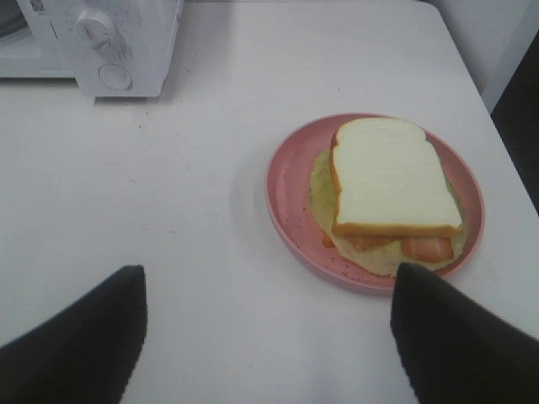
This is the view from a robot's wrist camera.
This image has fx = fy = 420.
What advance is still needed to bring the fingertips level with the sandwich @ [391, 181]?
Roughly 25.7 centimeters.
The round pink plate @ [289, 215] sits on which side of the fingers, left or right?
Looks like right.
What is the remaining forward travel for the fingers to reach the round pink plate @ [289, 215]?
The round pink plate @ [289, 215]: 27.9 centimeters.
